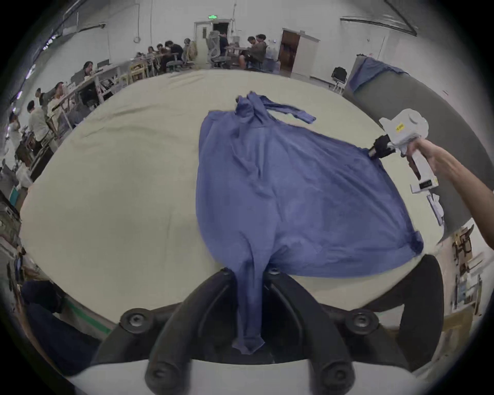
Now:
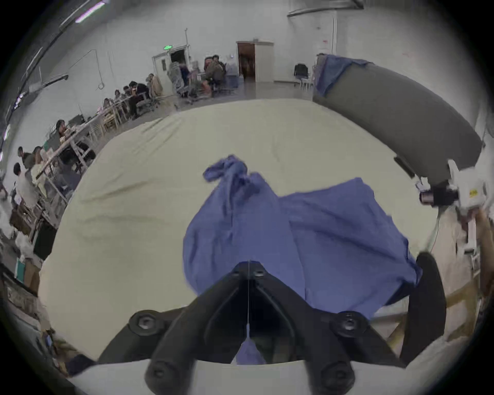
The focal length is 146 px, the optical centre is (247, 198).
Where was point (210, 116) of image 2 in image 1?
[238, 76]
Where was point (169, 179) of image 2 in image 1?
[181, 105]
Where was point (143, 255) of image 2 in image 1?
[126, 154]
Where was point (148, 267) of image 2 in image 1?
[125, 164]
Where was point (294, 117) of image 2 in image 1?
[320, 97]
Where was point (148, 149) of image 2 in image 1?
[169, 87]
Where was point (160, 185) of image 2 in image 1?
[171, 108]
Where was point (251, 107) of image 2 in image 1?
[280, 80]
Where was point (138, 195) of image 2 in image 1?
[146, 113]
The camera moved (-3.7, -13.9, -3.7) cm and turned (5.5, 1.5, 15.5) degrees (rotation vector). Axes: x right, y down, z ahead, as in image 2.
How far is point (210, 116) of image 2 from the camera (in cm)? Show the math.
Same point in image 1: (238, 76)
Lens distortion: too large to triangulate
Estimated depth ≈ 84.1 cm
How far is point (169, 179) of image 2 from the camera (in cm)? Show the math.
Same point in image 1: (181, 105)
Lens distortion: too large to triangulate
Estimated depth ≈ 45.4 cm
